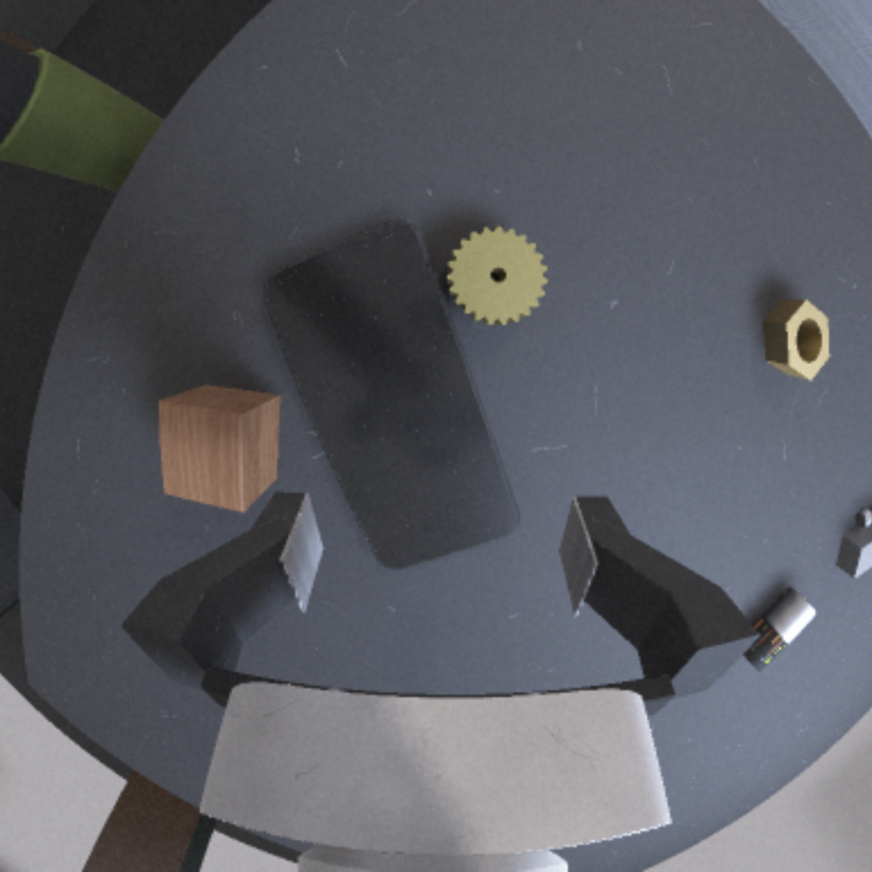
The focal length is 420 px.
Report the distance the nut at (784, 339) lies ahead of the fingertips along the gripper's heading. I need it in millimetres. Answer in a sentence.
The forward distance from the fingertips along the gripper's pointing direction to the nut at (784, 339) is 81 mm.
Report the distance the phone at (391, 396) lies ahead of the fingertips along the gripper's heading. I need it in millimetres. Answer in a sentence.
The forward distance from the fingertips along the gripper's pointing direction to the phone at (391, 396) is 76 mm.
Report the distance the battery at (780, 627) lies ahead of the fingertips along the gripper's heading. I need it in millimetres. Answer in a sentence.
The forward distance from the fingertips along the gripper's pointing direction to the battery at (780, 627) is 19 mm.
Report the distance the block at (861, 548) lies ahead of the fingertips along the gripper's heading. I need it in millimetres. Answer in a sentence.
The forward distance from the fingertips along the gripper's pointing direction to the block at (861, 548) is 38 mm.
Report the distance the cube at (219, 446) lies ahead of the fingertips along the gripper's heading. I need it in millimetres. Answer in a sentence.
The forward distance from the fingertips along the gripper's pointing direction to the cube at (219, 446) is 38 mm.
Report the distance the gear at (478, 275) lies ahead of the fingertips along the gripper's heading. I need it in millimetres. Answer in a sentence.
The forward distance from the fingertips along the gripper's pointing direction to the gear at (478, 275) is 81 mm.
